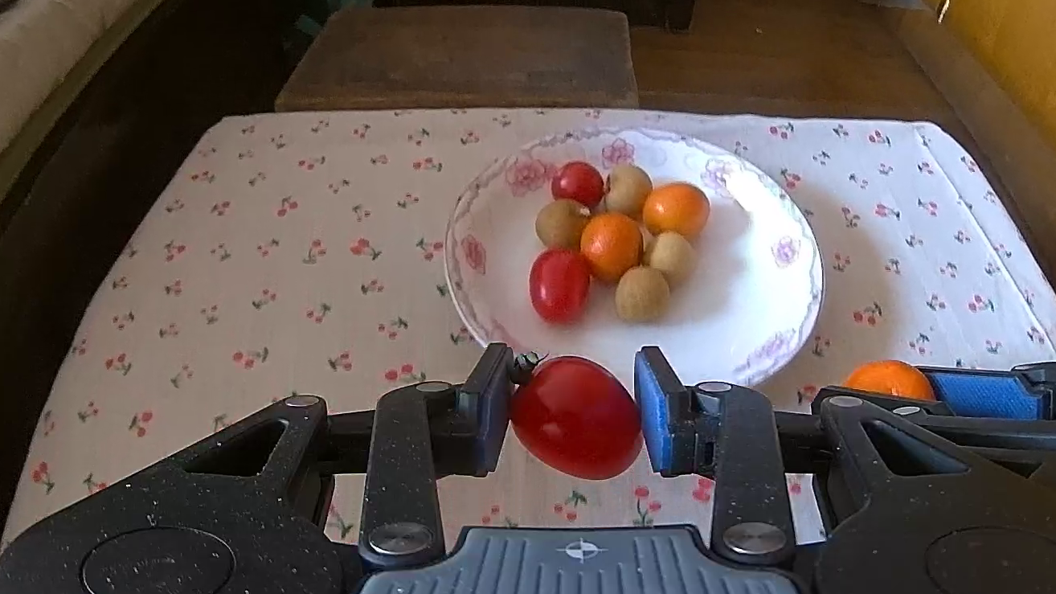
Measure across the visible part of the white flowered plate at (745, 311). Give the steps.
Actual span ≈ 18.7 cm
Opposite edges: (455, 208), (820, 300)
Apparent span = √((820 − 455)² + (300 − 208)²) = 376 px
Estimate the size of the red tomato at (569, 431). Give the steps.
Actual span ≈ 2.6 cm
Opposite edges: (543, 461), (616, 379)
Apparent span = √((616 − 543)² + (461 − 379)²) = 110 px
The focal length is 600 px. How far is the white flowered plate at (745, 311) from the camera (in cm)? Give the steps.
Distance = focal length × actual span / apparent span = 600 × 18.7 / 376 = 29.8 cm
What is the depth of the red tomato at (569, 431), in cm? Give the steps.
Distance = focal length × actual span / apparent span = 600 × 2.6 / 110 = 14.2 cm
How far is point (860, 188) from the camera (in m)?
0.377
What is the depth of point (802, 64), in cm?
99.1
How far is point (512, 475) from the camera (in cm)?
23.8
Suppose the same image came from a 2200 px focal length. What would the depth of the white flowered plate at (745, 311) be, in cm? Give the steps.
Distance = focal length × actual span / apparent span = 2200 × 18.7 / 376 = 109.4 cm
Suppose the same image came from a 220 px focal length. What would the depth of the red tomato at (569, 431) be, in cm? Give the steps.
Distance = focal length × actual span / apparent span = 220 × 2.6 / 110 = 5.2 cm
